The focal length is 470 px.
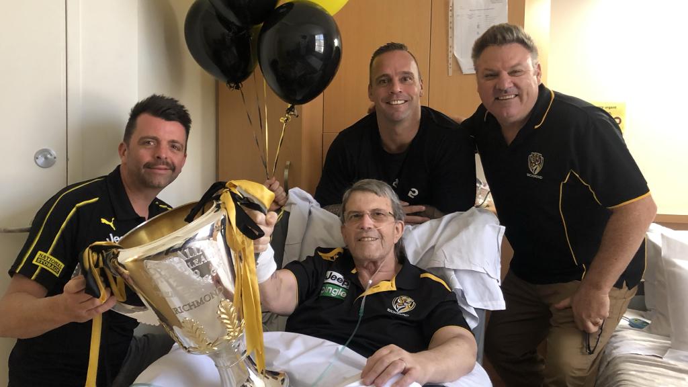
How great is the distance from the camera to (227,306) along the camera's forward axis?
1.02 metres

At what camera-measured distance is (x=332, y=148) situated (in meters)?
2.12

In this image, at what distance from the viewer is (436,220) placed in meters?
1.82

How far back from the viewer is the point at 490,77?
1.77 meters

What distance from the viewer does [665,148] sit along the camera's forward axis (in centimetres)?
293

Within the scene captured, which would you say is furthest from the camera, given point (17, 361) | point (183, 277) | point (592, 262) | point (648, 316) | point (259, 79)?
point (259, 79)

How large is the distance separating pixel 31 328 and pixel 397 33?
2065mm

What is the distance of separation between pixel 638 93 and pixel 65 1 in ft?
10.1

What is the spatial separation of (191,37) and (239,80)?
9.9 inches

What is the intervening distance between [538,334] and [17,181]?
2.13 metres

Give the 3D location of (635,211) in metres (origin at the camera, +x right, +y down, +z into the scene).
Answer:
(0.96, 0.06, 1.57)

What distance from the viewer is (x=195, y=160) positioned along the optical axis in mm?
2434

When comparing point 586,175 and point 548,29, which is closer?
point 586,175

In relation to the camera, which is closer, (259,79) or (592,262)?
(592,262)

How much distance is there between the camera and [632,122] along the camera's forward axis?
2.96 metres

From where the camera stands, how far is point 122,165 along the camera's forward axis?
159 cm

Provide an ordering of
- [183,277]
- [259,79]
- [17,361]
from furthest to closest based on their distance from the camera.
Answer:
[259,79], [17,361], [183,277]

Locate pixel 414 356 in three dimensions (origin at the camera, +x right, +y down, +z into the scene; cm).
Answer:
(17, 40, 118)

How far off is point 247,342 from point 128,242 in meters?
0.35

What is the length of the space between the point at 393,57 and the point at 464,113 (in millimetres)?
667

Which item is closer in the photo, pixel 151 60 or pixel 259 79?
pixel 151 60

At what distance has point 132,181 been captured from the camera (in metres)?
1.58

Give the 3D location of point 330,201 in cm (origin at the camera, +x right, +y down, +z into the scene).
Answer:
(-6, 4, 206)
